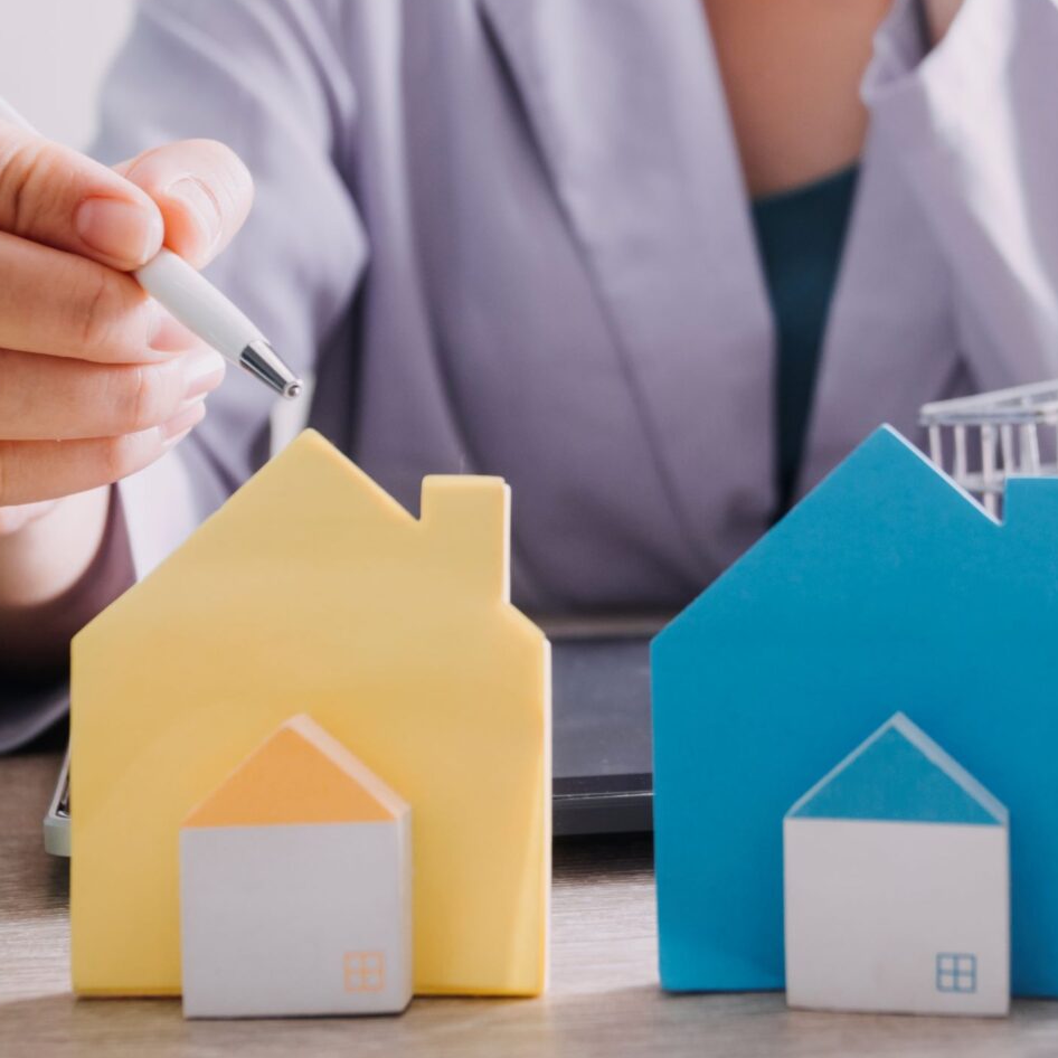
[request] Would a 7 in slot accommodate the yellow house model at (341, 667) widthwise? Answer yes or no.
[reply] yes
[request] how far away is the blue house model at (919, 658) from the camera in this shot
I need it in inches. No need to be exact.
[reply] 17 in
